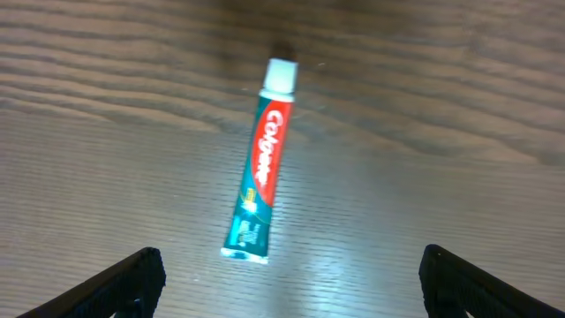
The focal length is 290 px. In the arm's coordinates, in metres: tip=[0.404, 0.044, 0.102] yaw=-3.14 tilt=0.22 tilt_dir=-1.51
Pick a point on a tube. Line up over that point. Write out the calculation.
Tube: pixel (260, 163)
Spot straight below the gripper: (285, 170)
Offset right in the picture: about -0.015 m
Offset up in the picture: about 0.009 m
Picture right, in the arm's axes = (cos(yaw), sin(yaw)) = (cos(-3.14), sin(-3.14)) = (-1.000, -0.002)
Picture up, in the arm's axes = (-sin(yaw), cos(yaw)) = (0.002, -1.000)
Move = offset right * picture right + offset up * picture up = -0.015 * (-1.000, -0.002) + 0.009 * (0.002, -1.000) = (0.015, -0.009) m
New position = tip + move = (0.404, 0.044) + (0.015, -0.009) = (0.419, 0.035) m
Distance to move = sqrt(0.015^2 + (-0.009)^2) = 0.017 m
Lined up already (within 0.02 m)? 0.017 < 0.02, so yes
